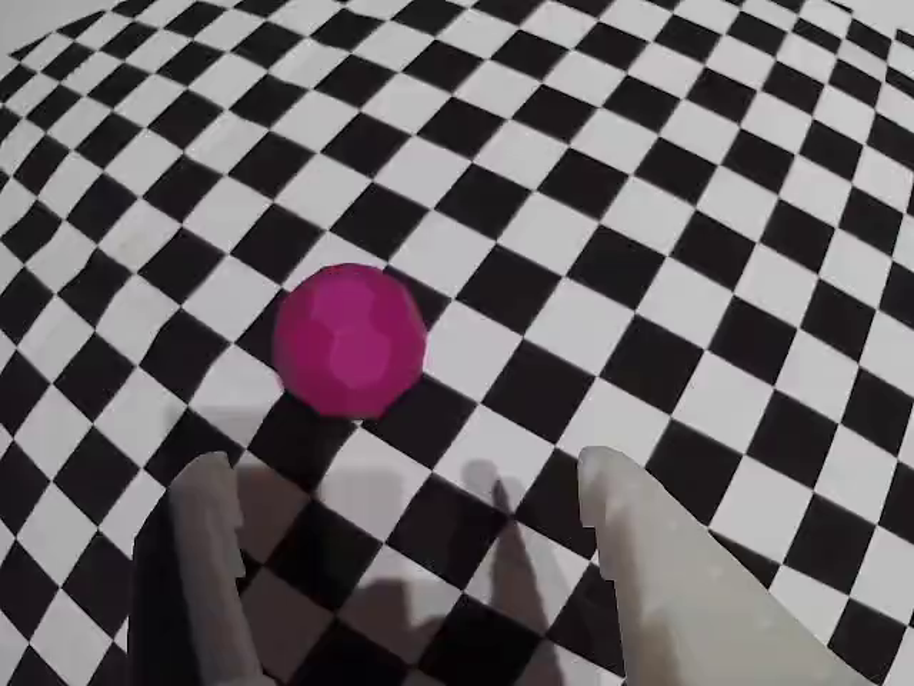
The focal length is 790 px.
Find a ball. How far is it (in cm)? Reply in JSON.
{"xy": [350, 340], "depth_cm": 15.5}
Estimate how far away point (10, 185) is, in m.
0.21
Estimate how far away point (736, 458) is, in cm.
17.7
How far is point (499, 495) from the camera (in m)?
0.17
